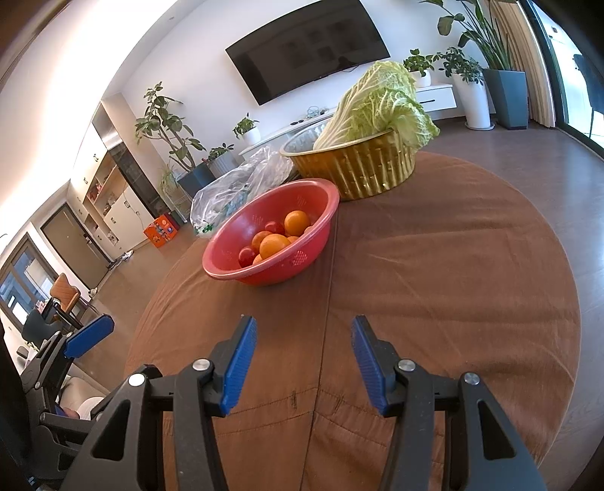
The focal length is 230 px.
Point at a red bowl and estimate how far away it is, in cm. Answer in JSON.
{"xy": [315, 196], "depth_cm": 31.1}
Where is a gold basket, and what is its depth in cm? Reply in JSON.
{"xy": [370, 166], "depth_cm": 29.2}
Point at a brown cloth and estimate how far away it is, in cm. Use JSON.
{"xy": [458, 273], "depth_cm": 17.4}
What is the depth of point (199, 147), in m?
2.13
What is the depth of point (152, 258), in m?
2.50
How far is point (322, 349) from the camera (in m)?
0.19
